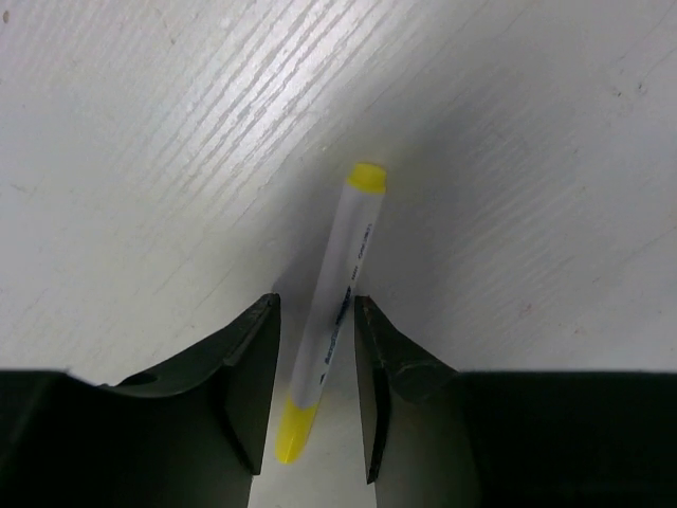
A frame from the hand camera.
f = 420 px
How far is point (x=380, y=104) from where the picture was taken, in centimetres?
Looks like 12.5 centimetres.
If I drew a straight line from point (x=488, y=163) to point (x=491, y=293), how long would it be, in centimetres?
I'd say 4.6 centimetres.
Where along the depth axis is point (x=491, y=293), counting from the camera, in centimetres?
Its depth is about 14.5 centimetres.
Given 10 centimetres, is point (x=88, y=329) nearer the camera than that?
No.
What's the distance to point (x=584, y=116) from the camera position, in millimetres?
Maybe 123 millimetres.
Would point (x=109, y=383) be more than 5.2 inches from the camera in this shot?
Yes.
